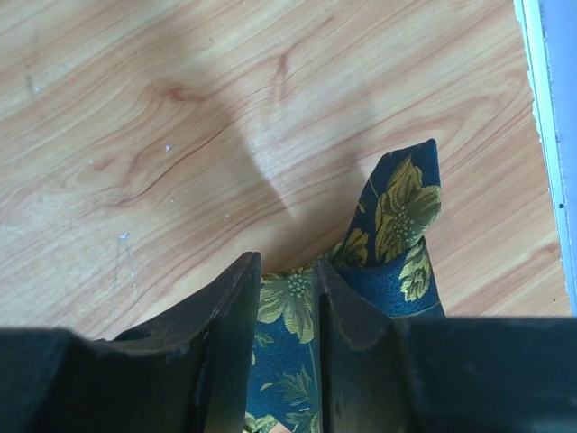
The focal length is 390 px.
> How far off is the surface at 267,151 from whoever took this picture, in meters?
0.154
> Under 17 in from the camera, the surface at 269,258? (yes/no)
Yes
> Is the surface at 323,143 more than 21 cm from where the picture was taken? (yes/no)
No
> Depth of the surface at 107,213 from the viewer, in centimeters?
14.5
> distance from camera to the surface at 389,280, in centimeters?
13.7
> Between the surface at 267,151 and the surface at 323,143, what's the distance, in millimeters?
24
